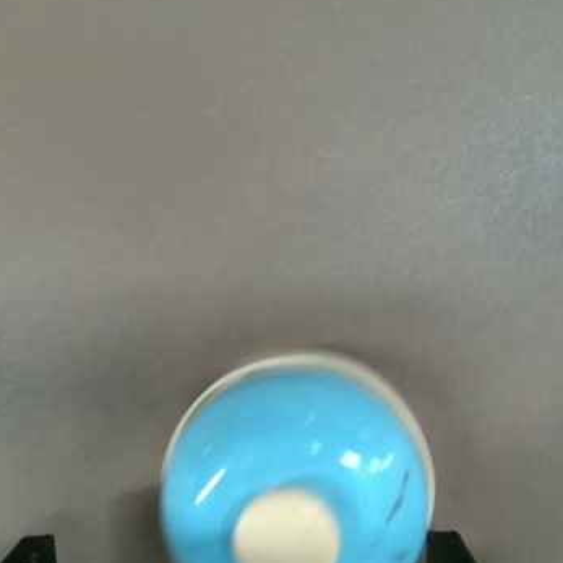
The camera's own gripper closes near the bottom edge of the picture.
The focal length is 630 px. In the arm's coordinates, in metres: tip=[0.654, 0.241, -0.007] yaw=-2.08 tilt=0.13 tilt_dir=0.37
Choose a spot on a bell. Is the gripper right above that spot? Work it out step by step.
Bell: at (296, 521)
Where the gripper would land: (241, 544)
Gap right in the picture ~ 0.017 m
Gap up in the picture ~ 0.019 m
Picture right, in the arm's axes = (cos(yaw), sin(yaw)) = (cos(-2.08), sin(-2.08)) = (-0.487, -0.873)
Picture up, in the arm's axes = (-sin(yaw), cos(yaw)) = (0.873, -0.487)
Move = gap right * picture right + gap up * picture up = 0.017 * (-0.487, -0.873) + 0.019 * (0.873, -0.487) = (0.008, -0.024) m
Goal = tip + move = (0.654, 0.241) + (0.008, -0.024) = (0.662, 0.217) m
Distance to move = sqrt(0.008**2 + (-0.024)**2) = 0.025 m
Lined up (within 0.02 m)? 0.025 >= 0.02, so no
